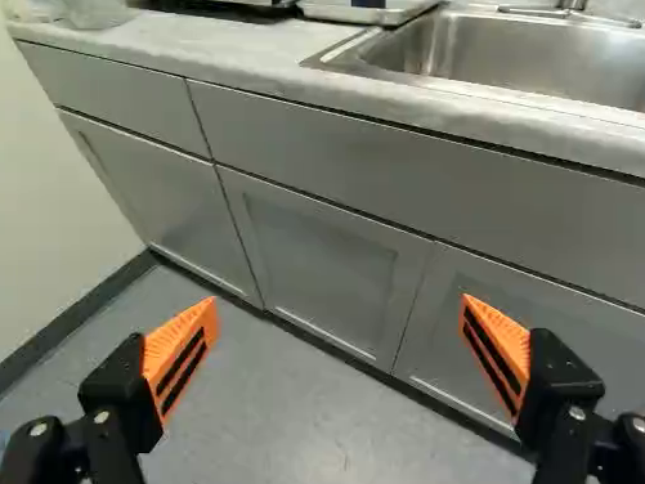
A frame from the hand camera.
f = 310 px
Prompt: Determine whether the point at (455, 335) or the point at (104, 317) is closer to the camera.
Response: point at (455, 335)

Prompt: Need depth of the flat tray seen at (419, 10) from the camera. Give it in millimetres. Roughly is fine.
Response: 567

Prompt: Compute the depth of the point at (134, 242) in camera coordinates. Give it in millimetres. Roughly is fine.
Response: 1197

Prompt: How far does the camera sit from the point at (28, 1), in millimetres? Roughly is fine.
Response: 724

Prompt: Guess how far the point at (218, 72) is from the lens. Give it in millimetres. Roughly is fine.
Response: 467

Prompt: How far from the camera would you say the point at (79, 134) is, in millimetres? Roughly is fine.
Response: 877

Prompt: How far away from the viewer does the point at (8, 231) sit, in millimetres? Roughly is fine.
Response: 874

